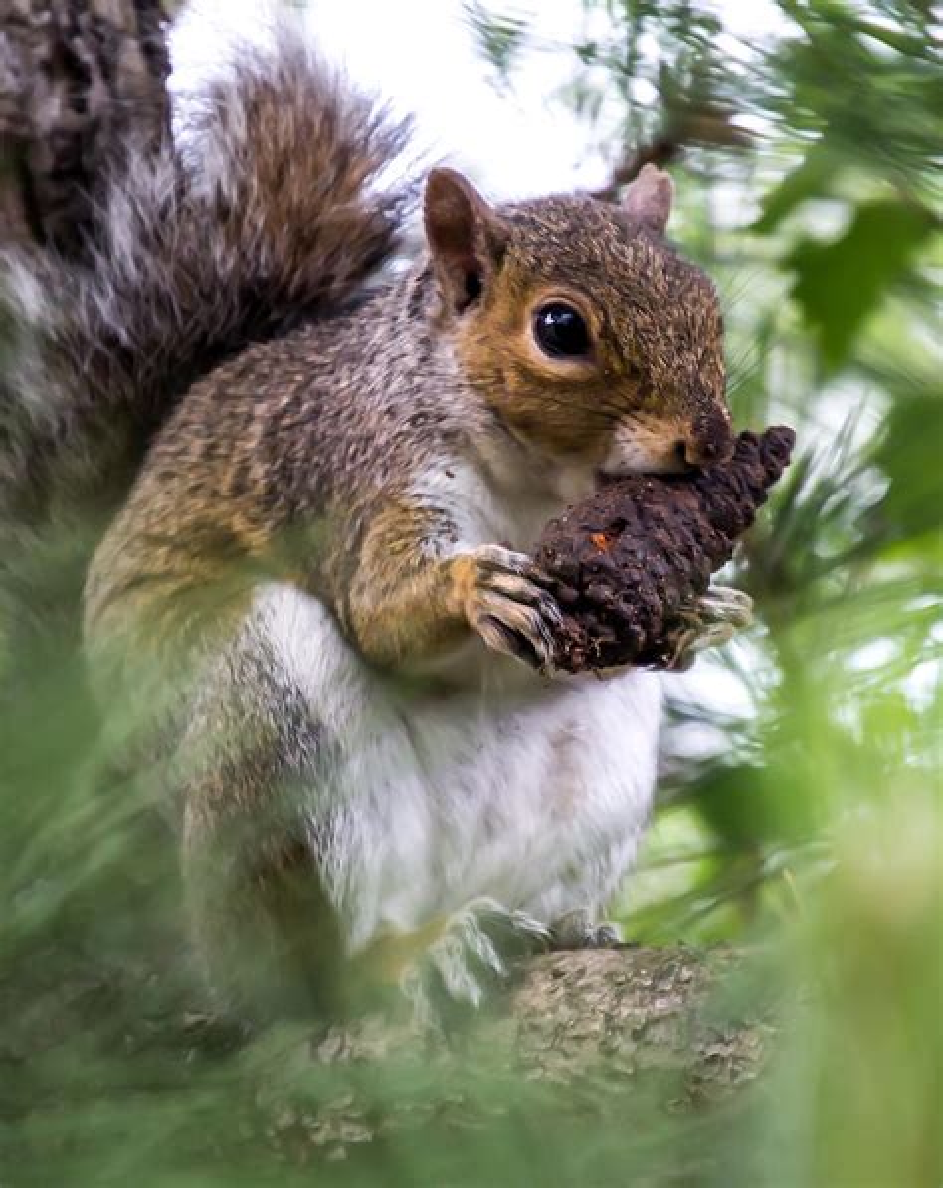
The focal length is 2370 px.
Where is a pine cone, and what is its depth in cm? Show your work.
Position in the image: (651, 552)
Opposite edges: (558, 655), (788, 428)
Size in the image = √((788 − 558)² + (655 − 428)²) = 323 px
True size ≈ 5.9 cm
Depth = focal length × true size / size in the image = 2370 × 5.9 / 323 = 43.3 cm
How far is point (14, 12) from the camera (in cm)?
58.1
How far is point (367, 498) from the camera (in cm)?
55.2
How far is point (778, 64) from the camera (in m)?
0.368
